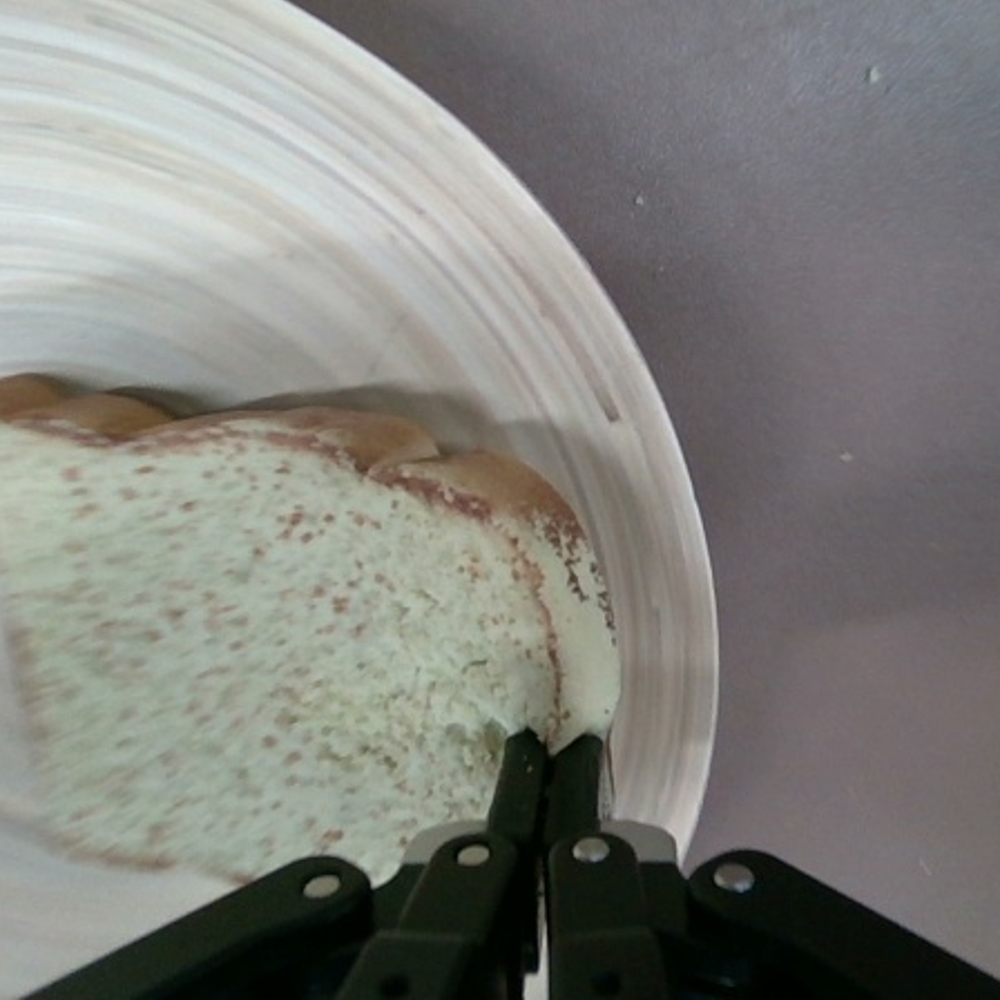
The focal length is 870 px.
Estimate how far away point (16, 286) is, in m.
0.186
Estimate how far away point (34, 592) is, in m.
0.168
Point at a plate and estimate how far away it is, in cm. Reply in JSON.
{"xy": [161, 184], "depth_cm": 17.0}
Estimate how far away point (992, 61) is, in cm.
19.0
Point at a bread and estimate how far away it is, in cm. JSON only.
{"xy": [289, 621], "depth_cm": 16.9}
